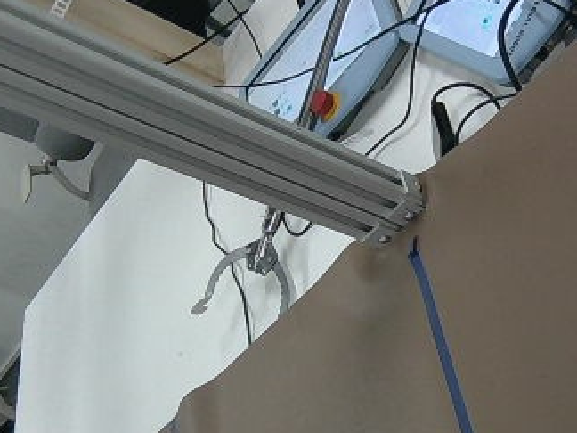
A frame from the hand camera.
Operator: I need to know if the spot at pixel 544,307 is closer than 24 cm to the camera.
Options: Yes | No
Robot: No
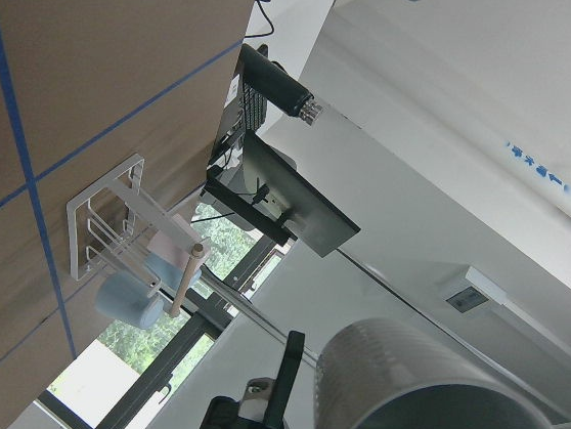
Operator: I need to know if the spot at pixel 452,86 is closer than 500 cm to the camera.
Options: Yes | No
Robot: Yes
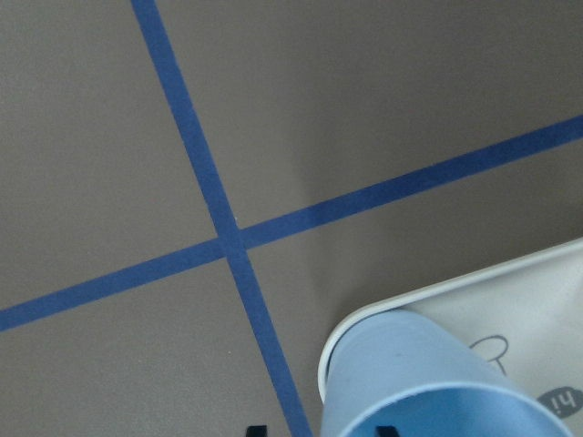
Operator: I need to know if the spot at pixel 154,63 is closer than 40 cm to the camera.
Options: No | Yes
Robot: Yes
